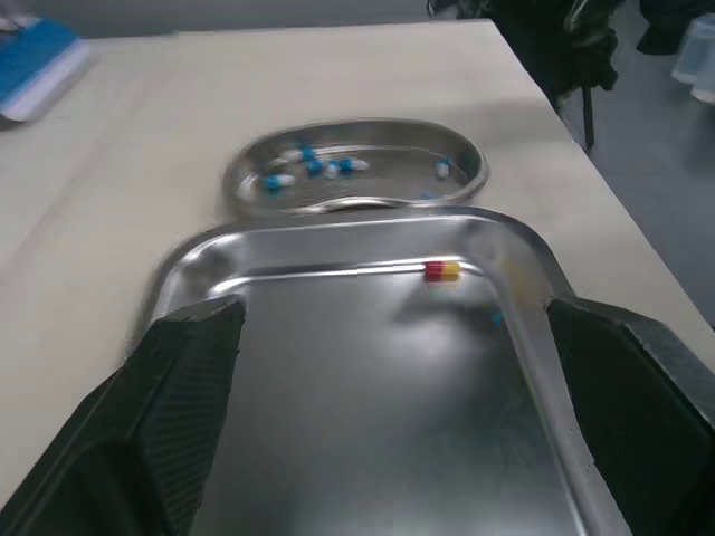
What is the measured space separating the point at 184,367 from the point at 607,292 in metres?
0.23

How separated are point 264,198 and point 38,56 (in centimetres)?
35.2

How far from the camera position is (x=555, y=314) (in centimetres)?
9.0

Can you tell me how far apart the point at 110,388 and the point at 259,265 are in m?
0.20

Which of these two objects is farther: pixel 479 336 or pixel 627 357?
pixel 479 336

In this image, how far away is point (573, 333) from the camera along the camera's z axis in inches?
3.35

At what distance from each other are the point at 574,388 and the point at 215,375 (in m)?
0.07

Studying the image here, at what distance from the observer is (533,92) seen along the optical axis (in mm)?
421

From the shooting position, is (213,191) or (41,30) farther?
(41,30)

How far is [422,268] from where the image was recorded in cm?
25.7

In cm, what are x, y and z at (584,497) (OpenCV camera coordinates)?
(8.4, 8.4, 16.3)

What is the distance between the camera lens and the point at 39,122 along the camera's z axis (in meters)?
0.42

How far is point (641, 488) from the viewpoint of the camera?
68 mm

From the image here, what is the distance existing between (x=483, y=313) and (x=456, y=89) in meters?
0.28

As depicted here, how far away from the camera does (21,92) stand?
403 millimetres

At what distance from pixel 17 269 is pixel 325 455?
0.757 feet

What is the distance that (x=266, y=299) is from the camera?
0.805ft

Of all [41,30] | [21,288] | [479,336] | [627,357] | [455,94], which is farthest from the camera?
[41,30]

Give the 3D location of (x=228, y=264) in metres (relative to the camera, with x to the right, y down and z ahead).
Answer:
(-0.076, -0.005, 0.252)

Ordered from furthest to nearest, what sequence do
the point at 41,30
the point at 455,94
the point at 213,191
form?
1. the point at 41,30
2. the point at 455,94
3. the point at 213,191

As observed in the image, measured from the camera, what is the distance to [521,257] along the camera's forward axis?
23.8 centimetres

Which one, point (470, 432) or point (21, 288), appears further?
point (21, 288)

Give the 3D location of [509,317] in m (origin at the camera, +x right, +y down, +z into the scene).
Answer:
(0.077, 0.023, 0.227)
